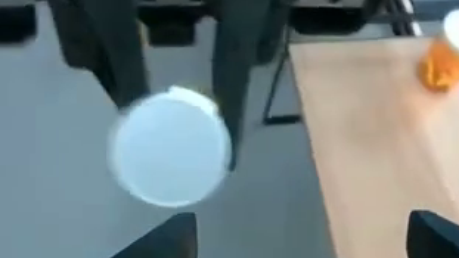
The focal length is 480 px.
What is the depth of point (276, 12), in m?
0.19
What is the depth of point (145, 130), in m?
0.10
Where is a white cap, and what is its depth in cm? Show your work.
Position in the image: (168, 137)
Opposite edges: (114, 175), (225, 126)
Span in the image = sqrt((225 - 114)^2 + (175 - 126)^2) = 121 px
Real span ≈ 2.7 cm
Distance = focal length * real span / span in the image = 480 * 2.7 / 121 = 10.7 cm
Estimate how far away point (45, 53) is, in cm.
58.2
